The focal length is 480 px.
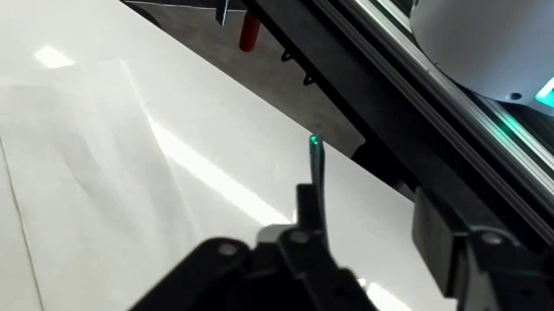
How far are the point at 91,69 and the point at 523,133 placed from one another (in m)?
0.337

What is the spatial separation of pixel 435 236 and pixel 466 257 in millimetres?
22

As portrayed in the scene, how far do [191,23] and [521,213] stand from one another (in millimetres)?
1486

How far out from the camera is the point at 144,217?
0.264 m

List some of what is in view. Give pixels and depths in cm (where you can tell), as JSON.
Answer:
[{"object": "white sheet", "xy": [79, 198], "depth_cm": 26.0}, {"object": "knife shovel", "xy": [317, 162]}]

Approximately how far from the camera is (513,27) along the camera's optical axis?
36.2cm

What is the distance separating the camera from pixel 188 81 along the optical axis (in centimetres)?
32.9

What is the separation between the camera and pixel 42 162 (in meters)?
0.267

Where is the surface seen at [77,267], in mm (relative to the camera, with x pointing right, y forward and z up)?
(-100, 241, -56)

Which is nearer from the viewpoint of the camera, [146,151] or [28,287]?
[28,287]

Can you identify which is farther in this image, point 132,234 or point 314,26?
point 314,26

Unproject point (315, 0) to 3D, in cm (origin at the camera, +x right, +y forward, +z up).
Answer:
(3.8, 47.6, 15.4)

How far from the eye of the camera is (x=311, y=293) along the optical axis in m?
0.095

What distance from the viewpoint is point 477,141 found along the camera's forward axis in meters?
0.394

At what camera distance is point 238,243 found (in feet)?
0.397

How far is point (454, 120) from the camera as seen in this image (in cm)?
40.8

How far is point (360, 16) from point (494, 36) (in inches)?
4.69

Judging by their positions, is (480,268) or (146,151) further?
(146,151)
